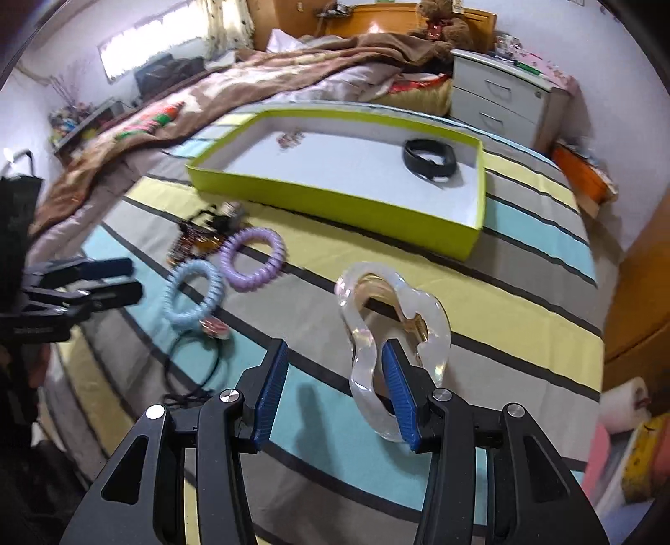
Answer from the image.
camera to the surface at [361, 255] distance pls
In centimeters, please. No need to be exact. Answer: It's about 18 centimeters away.
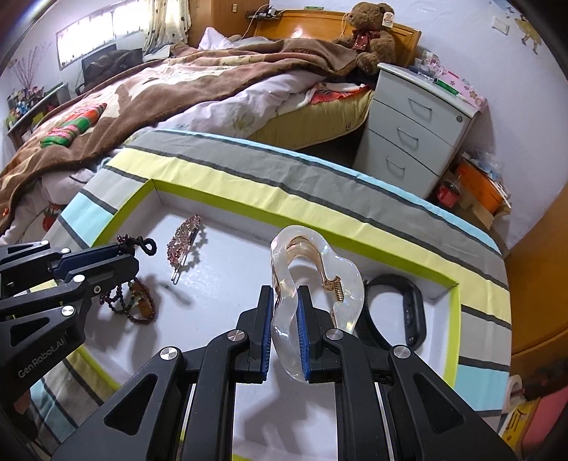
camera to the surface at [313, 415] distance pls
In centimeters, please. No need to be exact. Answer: It's about 10 centimeters away.
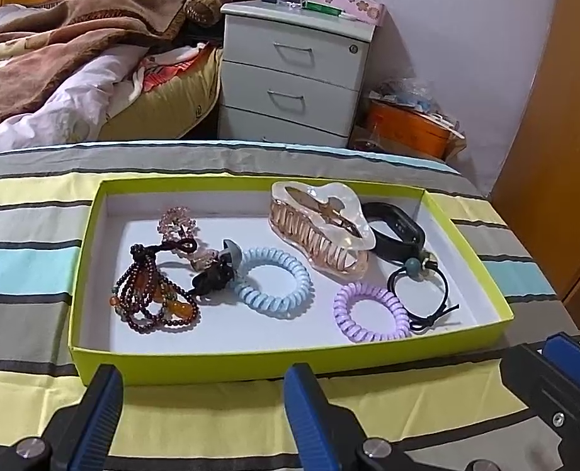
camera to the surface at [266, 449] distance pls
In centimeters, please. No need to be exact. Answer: It's about 17 centimeters away.
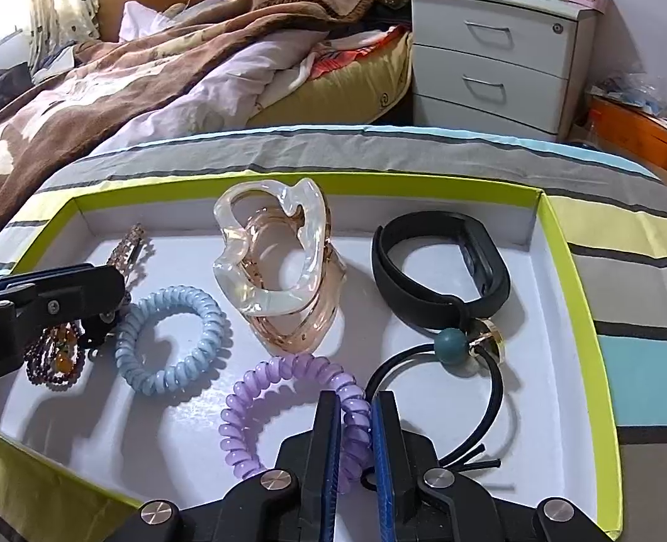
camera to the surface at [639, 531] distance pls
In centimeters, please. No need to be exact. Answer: It's about 8 centimeters away.
